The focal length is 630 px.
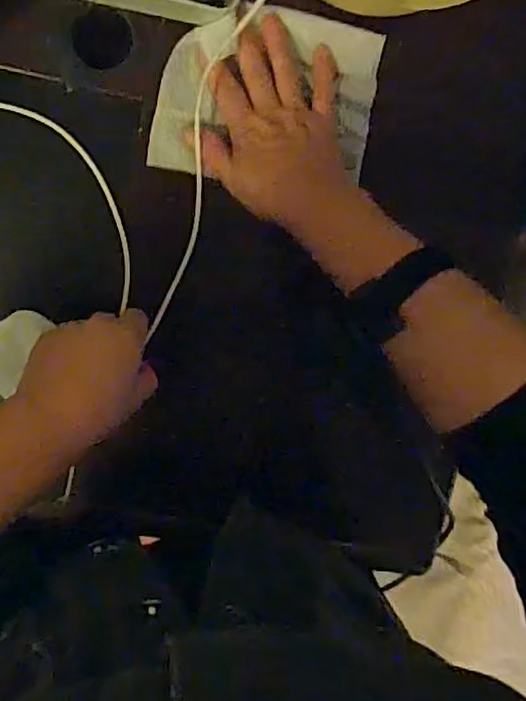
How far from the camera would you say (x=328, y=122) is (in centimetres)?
45.9

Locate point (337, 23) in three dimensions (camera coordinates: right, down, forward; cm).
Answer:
(5.7, -24.6, 44.7)

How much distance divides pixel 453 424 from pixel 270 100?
10.11 inches

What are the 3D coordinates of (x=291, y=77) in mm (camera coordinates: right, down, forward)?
(22, -207, 455)

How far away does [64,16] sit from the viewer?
415mm

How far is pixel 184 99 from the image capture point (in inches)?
17.66

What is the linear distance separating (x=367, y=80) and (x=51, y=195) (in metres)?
0.283

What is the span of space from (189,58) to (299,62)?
0.085 m

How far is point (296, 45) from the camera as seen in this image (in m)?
0.452

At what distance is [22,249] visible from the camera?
20.97 inches

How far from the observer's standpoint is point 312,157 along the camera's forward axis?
17.99 inches

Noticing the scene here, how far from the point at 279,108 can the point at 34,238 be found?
0.798 feet

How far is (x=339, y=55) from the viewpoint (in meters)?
0.458

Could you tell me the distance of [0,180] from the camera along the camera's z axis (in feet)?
1.672

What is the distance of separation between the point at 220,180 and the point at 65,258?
0.573 feet

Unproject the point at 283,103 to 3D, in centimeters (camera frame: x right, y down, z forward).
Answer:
(1.6, -18.7, 45.5)

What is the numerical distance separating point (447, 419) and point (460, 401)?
0.014 meters

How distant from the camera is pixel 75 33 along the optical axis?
0.423 meters
